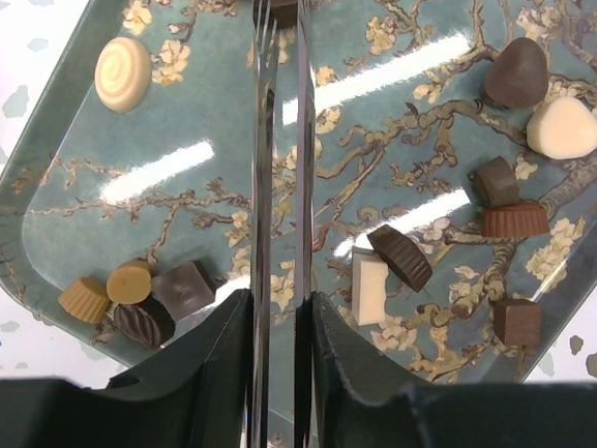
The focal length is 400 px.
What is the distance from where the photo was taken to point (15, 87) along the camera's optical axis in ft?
0.746

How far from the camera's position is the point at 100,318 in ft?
0.759

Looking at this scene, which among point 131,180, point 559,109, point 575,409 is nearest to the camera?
point 575,409

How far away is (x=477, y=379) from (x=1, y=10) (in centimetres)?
34.6

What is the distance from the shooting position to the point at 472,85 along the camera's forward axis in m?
0.218

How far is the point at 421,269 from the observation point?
0.210 m

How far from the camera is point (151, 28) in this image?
8.57 inches

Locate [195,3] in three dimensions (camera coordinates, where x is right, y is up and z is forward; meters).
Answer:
(-0.055, 0.117, 0.215)

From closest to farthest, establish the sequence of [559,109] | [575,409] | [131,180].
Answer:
[575,409] → [559,109] → [131,180]

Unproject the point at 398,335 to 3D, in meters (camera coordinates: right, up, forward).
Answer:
(0.060, -0.067, 0.239)

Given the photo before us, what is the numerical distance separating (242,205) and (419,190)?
0.327ft

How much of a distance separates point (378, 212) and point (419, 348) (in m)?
0.087

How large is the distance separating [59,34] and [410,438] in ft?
0.876

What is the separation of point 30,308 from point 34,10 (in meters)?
0.164

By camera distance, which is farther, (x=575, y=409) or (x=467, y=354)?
(x=467, y=354)

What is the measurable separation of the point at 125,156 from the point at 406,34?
0.167 meters

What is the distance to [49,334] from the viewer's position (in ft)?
0.809

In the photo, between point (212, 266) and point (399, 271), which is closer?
point (399, 271)

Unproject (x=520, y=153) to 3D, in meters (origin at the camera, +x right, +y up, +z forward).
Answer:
(0.124, 0.039, 0.223)

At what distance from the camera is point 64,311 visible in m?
0.227

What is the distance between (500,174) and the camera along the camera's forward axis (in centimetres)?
20.6

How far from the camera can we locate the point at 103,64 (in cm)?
20.8
